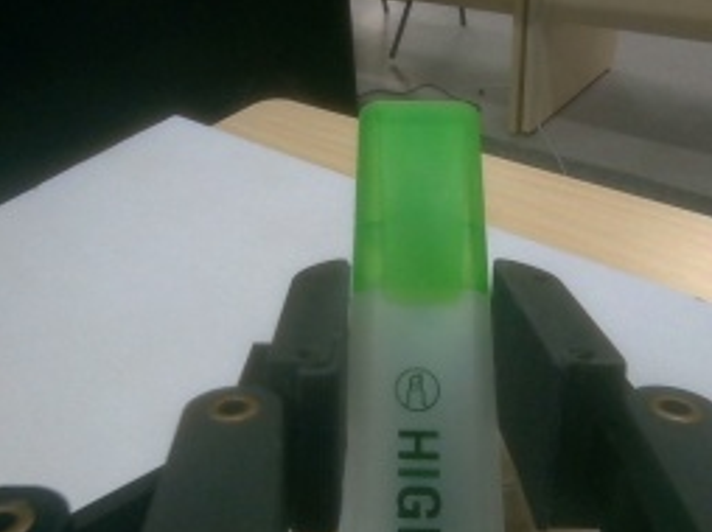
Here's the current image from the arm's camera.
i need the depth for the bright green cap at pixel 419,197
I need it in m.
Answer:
0.092 m
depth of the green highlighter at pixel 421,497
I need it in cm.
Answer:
7.5 cm
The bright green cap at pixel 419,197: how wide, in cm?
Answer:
1.9 cm
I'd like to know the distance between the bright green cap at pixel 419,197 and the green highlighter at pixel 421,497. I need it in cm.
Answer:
4.3 cm
